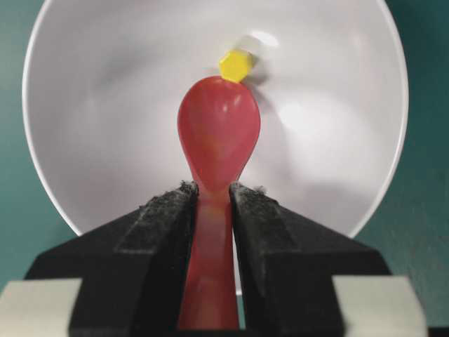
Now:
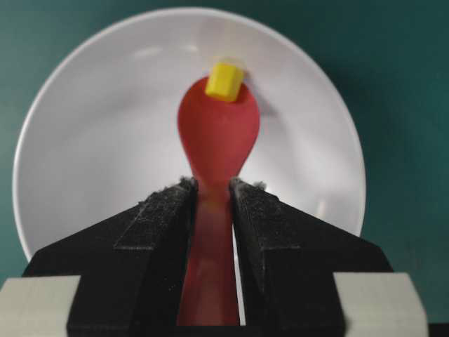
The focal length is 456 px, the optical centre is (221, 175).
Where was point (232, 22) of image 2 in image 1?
out of view
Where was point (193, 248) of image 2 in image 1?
moved
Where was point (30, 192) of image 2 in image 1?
[40, 112]
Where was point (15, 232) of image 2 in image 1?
[29, 156]
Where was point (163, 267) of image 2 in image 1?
on the gripper
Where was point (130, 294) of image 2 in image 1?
on the gripper
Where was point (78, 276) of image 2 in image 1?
on the gripper
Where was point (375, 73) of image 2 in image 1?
out of view
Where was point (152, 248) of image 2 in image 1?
on the gripper
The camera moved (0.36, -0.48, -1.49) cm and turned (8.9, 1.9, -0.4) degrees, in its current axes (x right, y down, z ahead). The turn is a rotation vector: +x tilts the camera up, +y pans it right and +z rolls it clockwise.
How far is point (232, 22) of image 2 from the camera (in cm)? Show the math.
Match in image 1: out of view, so can't triangulate
Estimated depth ≈ 19.3 cm
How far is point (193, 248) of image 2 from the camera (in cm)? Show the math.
Match in image 1: it moved, so can't triangulate
Estimated depth ≈ 12.9 cm
